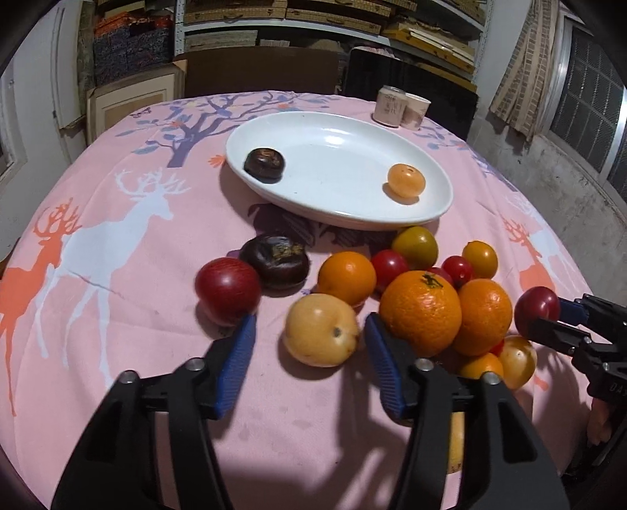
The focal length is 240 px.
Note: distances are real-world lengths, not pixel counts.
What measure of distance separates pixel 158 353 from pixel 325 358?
9.8 centimetres

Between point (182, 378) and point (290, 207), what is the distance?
138 millimetres

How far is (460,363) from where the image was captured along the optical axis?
0.115 m

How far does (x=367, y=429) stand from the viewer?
105mm

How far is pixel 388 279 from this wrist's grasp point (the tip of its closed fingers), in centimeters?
6.1

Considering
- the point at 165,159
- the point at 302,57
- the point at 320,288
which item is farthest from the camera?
the point at 302,57

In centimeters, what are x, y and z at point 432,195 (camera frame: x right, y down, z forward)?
(13.8, -7.2, 24.1)

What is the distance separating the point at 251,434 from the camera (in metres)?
0.097

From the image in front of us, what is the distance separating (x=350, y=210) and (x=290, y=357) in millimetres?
139

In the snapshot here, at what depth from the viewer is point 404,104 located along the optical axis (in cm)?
42.3

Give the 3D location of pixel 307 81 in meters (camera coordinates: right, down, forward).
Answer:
(-0.014, -0.963, 1.056)

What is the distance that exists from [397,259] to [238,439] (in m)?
0.149

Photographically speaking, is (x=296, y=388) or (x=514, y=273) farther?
(x=514, y=273)

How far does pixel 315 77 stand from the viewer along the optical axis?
1.047m

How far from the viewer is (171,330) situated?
4.98 inches

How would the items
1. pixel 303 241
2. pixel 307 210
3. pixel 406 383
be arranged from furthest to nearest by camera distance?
pixel 303 241 → pixel 307 210 → pixel 406 383

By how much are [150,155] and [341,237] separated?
283 mm

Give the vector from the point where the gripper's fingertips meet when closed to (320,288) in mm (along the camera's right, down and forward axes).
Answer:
(7, -17, 15)

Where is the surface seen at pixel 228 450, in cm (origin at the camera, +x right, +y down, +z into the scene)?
(-4.1, 9.7, 8.8)

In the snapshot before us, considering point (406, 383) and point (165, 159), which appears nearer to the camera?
point (406, 383)

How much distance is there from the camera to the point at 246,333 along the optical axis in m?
0.101

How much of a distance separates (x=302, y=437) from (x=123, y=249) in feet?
0.614

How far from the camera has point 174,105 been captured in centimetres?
41.9

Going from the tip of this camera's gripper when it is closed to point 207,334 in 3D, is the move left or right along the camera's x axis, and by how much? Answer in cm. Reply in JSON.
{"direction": "left", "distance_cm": 6.1}

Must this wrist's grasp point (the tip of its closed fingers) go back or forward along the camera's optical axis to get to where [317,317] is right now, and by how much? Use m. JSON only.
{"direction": "back", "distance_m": 0.018}

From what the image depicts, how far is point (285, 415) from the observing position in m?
0.107

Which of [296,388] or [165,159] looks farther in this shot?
[165,159]
